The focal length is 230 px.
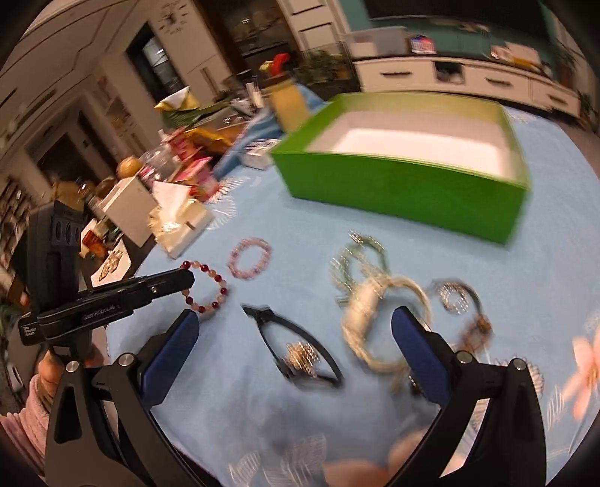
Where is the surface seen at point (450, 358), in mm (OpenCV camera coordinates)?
(56, 42, 62)

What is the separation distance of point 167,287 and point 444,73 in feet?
6.546

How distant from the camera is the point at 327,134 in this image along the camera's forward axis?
34.0cm

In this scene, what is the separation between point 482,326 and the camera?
0.375 feet

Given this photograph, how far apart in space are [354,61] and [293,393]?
6.346 ft

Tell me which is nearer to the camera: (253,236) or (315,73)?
(253,236)

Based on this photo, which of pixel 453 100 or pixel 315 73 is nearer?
pixel 453 100

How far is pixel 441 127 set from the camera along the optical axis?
26.7 centimetres

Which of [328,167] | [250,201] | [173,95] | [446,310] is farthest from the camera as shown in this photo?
[173,95]

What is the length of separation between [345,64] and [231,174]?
176.3 centimetres

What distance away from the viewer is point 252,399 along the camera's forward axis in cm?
15.3

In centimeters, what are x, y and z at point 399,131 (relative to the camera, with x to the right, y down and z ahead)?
(16.8, -18.4, 31.9)

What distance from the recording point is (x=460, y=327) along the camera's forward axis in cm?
13.1

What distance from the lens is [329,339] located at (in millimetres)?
168

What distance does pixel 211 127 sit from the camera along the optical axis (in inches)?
20.14

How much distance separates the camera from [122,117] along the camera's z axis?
2669 millimetres
